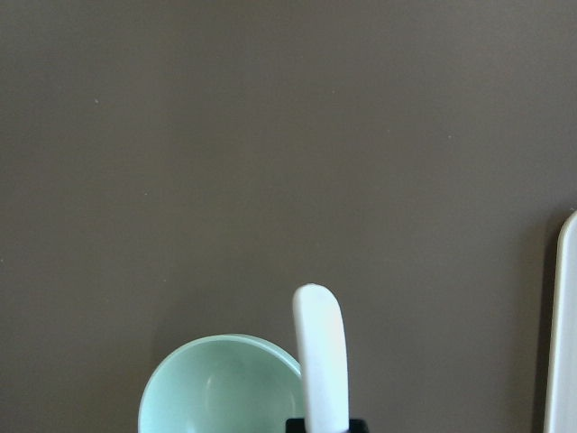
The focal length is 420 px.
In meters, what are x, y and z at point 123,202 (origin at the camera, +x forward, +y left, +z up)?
(0.361, 0.144, 0.011)

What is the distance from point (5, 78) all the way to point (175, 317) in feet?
0.90

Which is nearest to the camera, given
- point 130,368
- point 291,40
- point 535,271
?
point 535,271

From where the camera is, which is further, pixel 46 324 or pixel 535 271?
pixel 46 324

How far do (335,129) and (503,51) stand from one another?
0.13 metres

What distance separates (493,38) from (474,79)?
32 millimetres

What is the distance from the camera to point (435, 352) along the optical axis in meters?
0.31

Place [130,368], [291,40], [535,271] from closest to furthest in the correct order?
[535,271] < [291,40] < [130,368]

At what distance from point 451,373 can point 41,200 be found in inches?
14.76

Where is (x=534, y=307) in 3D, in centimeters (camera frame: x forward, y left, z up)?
(29.4, -17.3, -6.5)

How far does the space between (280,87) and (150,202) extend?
14.7 cm

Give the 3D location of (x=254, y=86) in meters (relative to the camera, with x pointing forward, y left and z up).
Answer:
(0.338, 0.028, 0.105)

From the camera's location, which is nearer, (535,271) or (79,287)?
(535,271)

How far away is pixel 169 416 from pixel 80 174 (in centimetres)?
21.8

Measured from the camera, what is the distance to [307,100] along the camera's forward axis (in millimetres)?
329

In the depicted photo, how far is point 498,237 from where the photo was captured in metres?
0.30

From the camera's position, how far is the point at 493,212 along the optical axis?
0.987ft

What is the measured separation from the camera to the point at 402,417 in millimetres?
311

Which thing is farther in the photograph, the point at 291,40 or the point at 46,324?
the point at 46,324

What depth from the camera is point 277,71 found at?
1.098 ft

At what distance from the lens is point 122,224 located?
1.186 feet

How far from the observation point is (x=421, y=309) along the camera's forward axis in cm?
31.0

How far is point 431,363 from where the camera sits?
0.31 meters
